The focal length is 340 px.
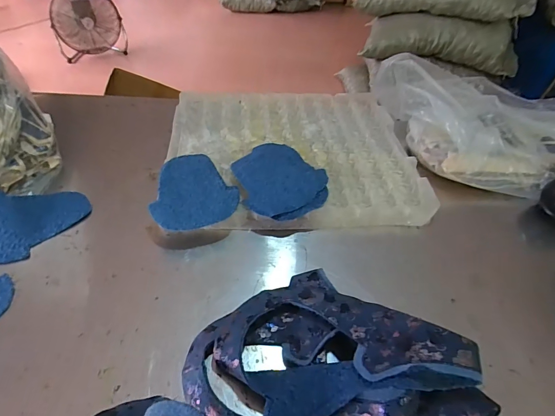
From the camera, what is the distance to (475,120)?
2.279 ft

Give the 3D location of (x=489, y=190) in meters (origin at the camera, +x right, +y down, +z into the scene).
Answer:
(0.381, -0.031, 0.638)

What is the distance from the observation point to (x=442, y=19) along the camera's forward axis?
2289mm

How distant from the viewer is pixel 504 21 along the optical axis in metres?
2.211

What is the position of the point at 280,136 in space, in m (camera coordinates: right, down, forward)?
(0.005, -0.143, 0.687)

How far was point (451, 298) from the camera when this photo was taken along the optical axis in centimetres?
47.9

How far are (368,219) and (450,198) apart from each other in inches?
8.34

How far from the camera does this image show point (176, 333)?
414 mm

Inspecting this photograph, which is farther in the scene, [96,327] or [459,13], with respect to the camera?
[459,13]

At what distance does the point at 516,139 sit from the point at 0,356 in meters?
0.875

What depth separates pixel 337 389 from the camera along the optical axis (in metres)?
0.357

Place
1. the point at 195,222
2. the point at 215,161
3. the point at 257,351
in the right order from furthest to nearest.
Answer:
1. the point at 215,161
2. the point at 195,222
3. the point at 257,351

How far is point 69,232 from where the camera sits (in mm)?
509

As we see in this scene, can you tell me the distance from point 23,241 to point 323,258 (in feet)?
1.437

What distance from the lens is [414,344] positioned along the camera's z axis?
1.132ft

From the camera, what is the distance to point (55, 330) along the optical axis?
40.6cm

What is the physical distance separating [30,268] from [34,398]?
179 mm

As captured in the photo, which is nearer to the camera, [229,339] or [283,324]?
[229,339]

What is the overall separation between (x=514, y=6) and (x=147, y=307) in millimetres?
2649

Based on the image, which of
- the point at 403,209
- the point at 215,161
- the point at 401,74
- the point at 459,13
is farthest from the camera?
the point at 459,13

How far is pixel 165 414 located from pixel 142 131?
64.3 centimetres

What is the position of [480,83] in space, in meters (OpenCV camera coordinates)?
(0.459, -0.282, 0.801)

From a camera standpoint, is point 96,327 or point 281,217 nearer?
point 96,327
